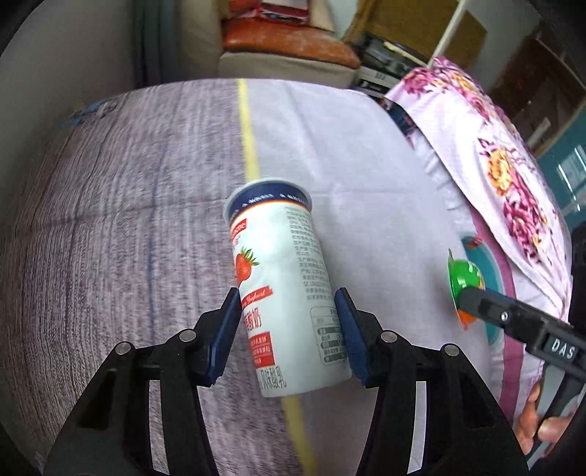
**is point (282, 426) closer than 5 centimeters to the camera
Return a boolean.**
False

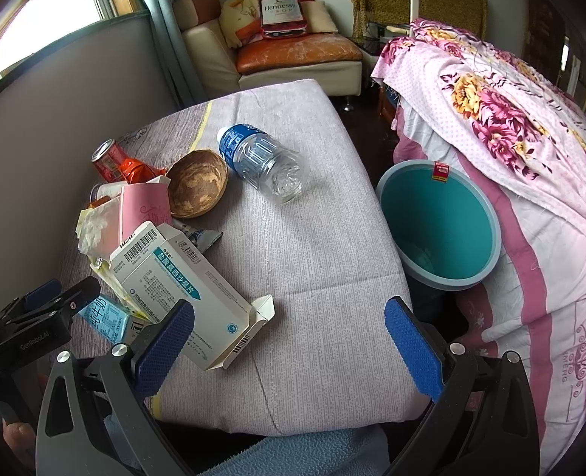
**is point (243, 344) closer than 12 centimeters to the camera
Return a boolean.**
False

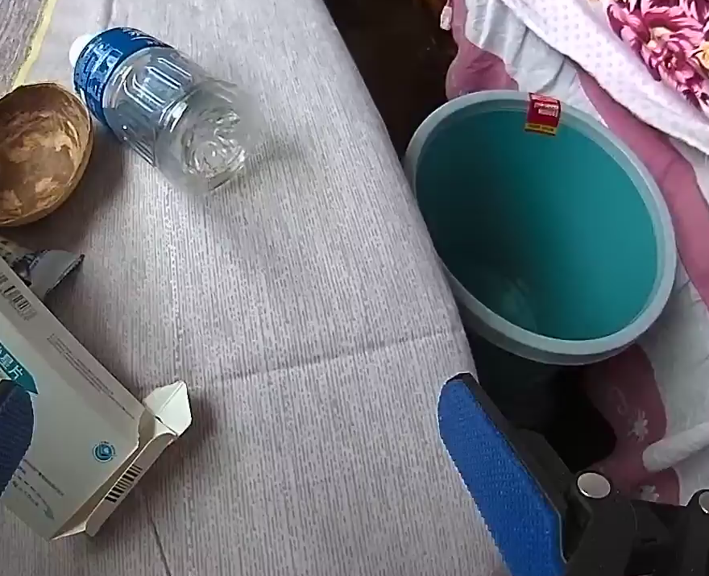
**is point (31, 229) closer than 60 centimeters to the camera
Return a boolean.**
True

